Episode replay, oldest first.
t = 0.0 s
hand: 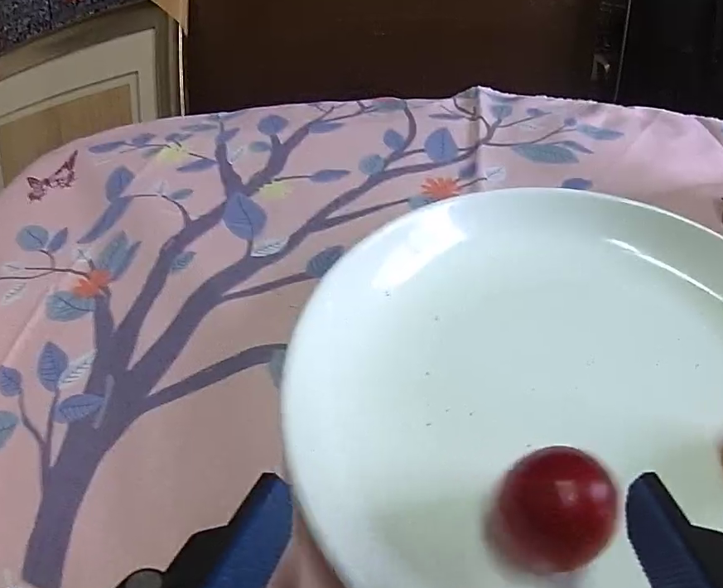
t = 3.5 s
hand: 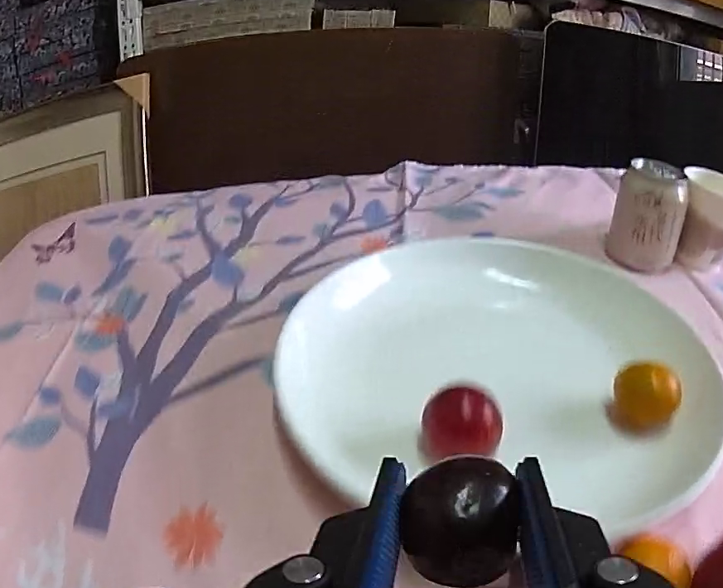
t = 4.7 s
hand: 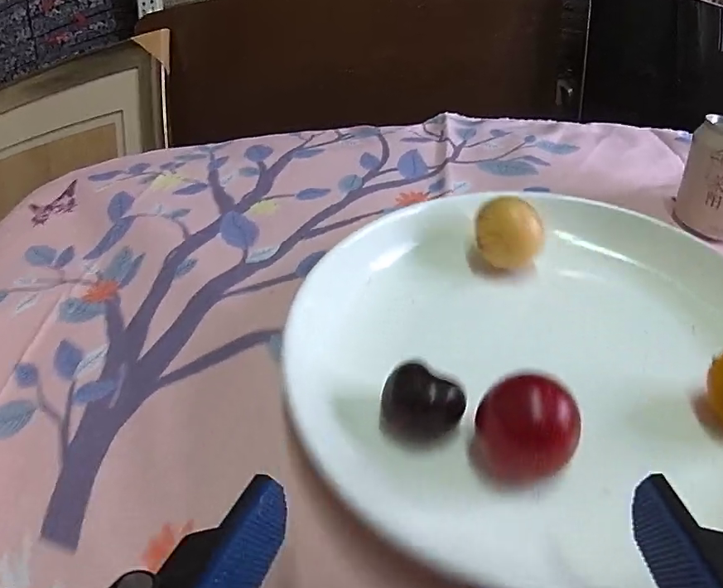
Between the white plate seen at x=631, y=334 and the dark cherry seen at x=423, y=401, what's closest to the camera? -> dark cherry
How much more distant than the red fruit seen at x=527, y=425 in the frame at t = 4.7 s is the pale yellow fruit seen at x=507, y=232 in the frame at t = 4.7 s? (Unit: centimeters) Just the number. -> 10.6
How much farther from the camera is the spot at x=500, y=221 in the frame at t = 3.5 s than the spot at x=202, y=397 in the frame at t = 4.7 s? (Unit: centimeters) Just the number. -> 24.7
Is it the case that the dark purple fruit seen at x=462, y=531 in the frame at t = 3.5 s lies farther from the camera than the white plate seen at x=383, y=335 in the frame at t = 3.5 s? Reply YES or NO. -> NO
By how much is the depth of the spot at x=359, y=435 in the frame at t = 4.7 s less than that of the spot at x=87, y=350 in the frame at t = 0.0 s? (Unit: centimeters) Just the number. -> 4.8
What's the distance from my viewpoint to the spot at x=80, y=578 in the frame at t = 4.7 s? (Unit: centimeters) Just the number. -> 15.7
